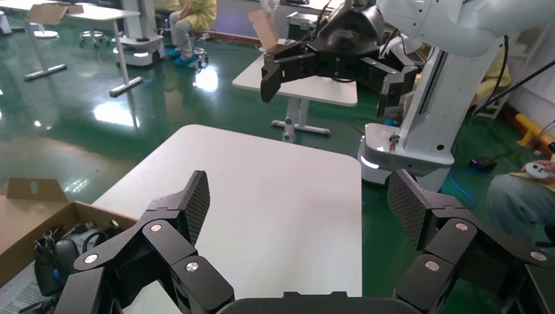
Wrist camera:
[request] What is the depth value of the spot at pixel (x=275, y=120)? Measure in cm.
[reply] ~269 cm
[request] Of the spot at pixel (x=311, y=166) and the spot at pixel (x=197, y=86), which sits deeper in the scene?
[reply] the spot at pixel (x=197, y=86)
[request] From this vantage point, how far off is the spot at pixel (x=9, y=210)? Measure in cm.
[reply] ~53 cm
